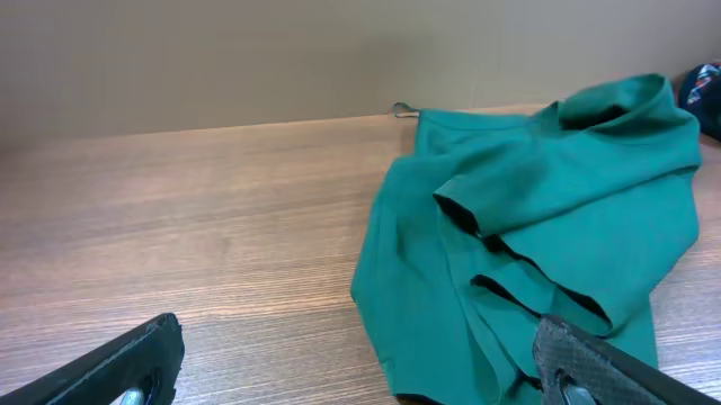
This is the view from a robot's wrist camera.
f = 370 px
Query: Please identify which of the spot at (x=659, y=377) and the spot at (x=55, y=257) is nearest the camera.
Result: spot at (x=659, y=377)
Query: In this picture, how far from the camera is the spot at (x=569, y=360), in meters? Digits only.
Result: 0.080
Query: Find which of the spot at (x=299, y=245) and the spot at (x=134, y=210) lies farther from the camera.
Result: spot at (x=134, y=210)
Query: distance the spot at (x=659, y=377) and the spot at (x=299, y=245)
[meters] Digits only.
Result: 0.306
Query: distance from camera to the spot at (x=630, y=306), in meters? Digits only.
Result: 0.261
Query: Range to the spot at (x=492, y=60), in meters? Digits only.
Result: 0.569
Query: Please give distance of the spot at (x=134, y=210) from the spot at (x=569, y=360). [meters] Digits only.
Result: 0.439
